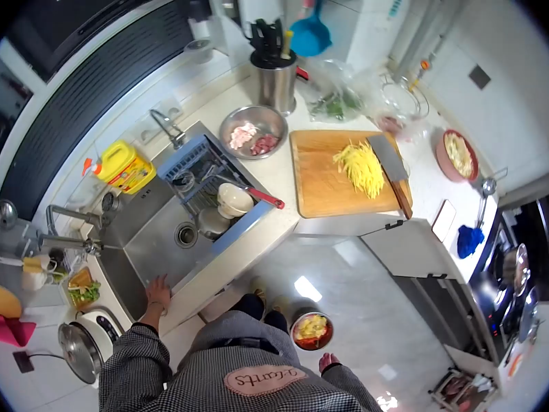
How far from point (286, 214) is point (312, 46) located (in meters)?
0.624

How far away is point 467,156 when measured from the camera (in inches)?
22.24

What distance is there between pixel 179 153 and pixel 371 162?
648mm

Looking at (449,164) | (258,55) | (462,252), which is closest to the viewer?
(258,55)

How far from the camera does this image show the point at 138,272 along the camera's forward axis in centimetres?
78.2

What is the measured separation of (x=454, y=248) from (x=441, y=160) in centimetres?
36.1

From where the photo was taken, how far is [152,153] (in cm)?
68.4

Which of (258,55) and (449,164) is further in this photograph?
(449,164)

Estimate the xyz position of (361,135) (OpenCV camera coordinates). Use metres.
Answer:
(0.304, -0.249, 0.667)

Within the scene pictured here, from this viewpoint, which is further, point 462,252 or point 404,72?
point 404,72

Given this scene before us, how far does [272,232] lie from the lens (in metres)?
0.609

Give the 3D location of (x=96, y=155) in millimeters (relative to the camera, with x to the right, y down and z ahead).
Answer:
(-628, -190, 535)

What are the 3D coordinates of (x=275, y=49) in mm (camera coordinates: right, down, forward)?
(4, -461, 498)

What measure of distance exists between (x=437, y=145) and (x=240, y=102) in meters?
0.848

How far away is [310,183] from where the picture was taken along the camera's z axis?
0.623 meters

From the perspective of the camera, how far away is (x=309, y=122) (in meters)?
0.702

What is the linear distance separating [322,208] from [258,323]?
0.470 m

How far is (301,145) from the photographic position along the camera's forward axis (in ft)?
2.145

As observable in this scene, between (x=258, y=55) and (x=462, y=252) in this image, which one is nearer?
(x=258, y=55)

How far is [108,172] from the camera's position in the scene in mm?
474

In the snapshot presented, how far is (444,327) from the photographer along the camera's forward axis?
87.8 centimetres

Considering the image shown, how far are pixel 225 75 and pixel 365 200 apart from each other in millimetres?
685

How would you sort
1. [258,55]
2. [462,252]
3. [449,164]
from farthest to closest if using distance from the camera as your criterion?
[449,164]
[462,252]
[258,55]
